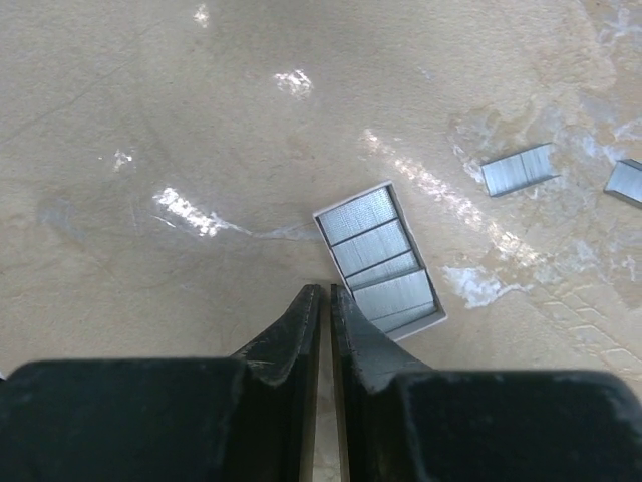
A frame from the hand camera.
Q1. Please compute the straight-line distance between the spot at 257,44 and the spot at 597,147. (Unit: centimetres) Answer in a sentence.
A1. The Euclidean distance from the spot at 257,44 to the spot at 597,147 measures 13.1 cm.

Q2. how far is the spot at 397,124 from the spot at 193,161 in real life
(Unit: centimetres) Answer in a sentence.
A2. The distance separating the spot at 193,161 and the spot at 397,124 is roughly 7.7 cm.

Q3. Estimate the distance from the camera to the spot at 67,214. (Unit: centimetres) Answer in a sentence.
A3. Relative to the camera, the spot at 67,214 sits at a depth of 14.9 cm.

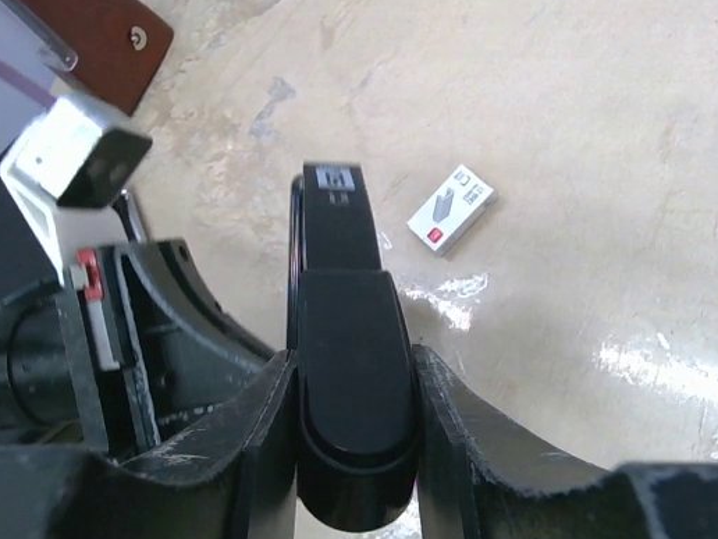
Q4. Please compute the straight-line distance between the spot at 344,192 and the spot at 386,231. (Unit: centimetres) Answer in a sentence.
A4. The Euclidean distance from the spot at 344,192 to the spot at 386,231 measures 19.7 cm.

Q5. how far is the spot at 657,238 from the spot at 295,355 in real life
(Unit: centimetres) Answer in a sentence.
A5. The distance separating the spot at 295,355 and the spot at 657,238 is roughly 25.9 cm.

Q6. Estimate the distance from the camera to the spot at 386,231. (Unit: centimetres) Answer in a sentence.
A6. Relative to the camera, the spot at 386,231 sits at a depth of 39.1 cm.

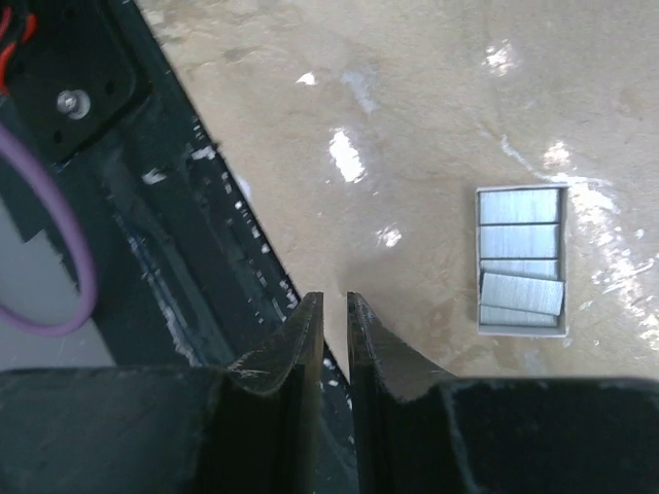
Q7. Please compute the straight-line distance between the spot at 611,83 and the spot at 221,230. (Unit: centimetres) Answer in a sentence.
A7. The Euclidean distance from the spot at 611,83 to the spot at 221,230 measures 16.2 cm.

Q8. how far is the spot at 107,421 from the spot at 440,275 in real life
(Unit: centimetres) Answer in a sentence.
A8. The distance separating the spot at 440,275 and the spot at 107,421 is roughly 14.4 cm.

Q9. Estimate the distance from the camera to the spot at 611,83. (Unit: centimetres) Answer in a sentence.
A9. Relative to the camera, the spot at 611,83 sits at a depth of 13.6 cm.

